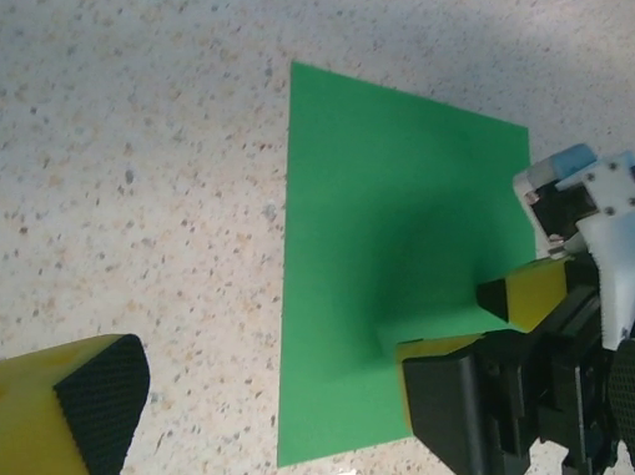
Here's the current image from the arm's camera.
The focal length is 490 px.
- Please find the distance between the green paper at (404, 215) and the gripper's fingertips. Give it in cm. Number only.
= 19.1
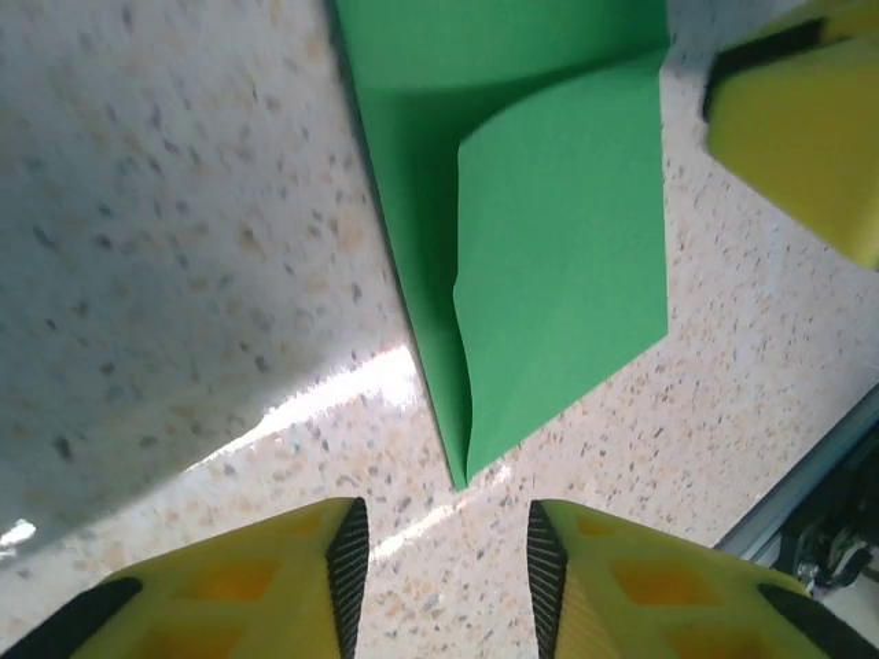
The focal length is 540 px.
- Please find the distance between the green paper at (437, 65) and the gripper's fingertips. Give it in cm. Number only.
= 9.1
